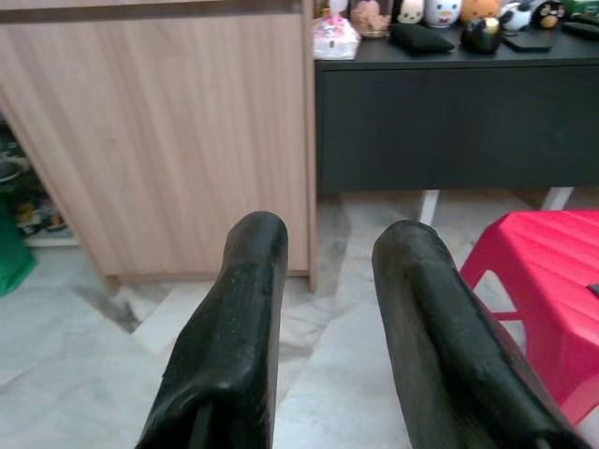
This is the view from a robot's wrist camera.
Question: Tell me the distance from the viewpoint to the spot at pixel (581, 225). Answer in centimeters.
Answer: ~58.8 cm

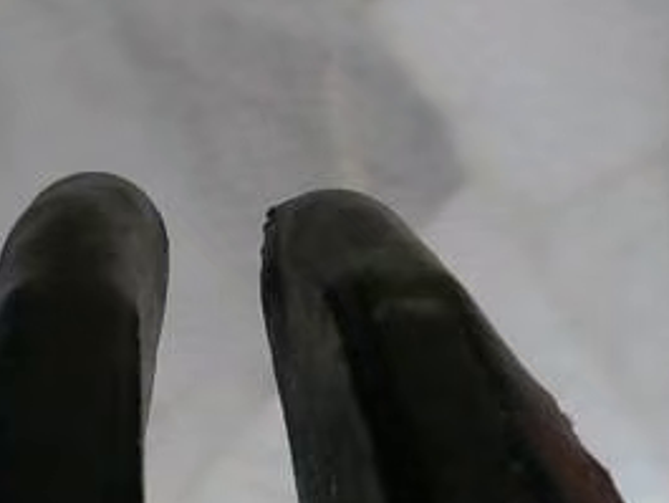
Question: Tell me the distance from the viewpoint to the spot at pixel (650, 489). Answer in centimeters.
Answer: ~71.9 cm

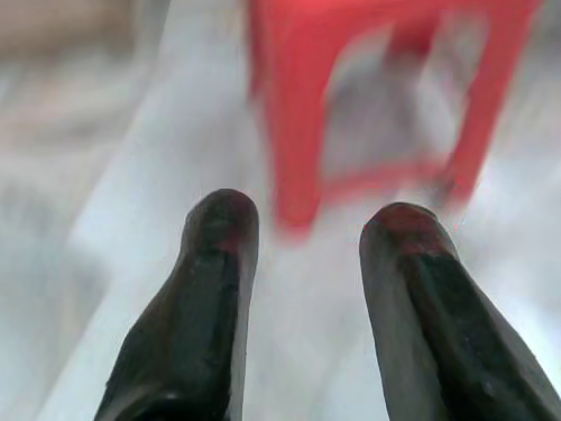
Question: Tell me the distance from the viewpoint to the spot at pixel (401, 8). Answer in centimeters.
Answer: ~40.6 cm

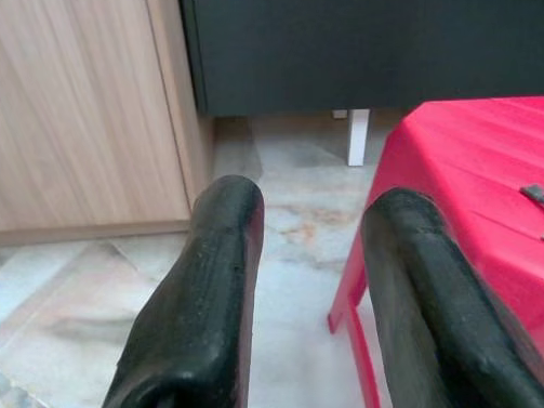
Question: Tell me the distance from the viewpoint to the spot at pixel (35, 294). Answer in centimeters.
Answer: ~85.9 cm

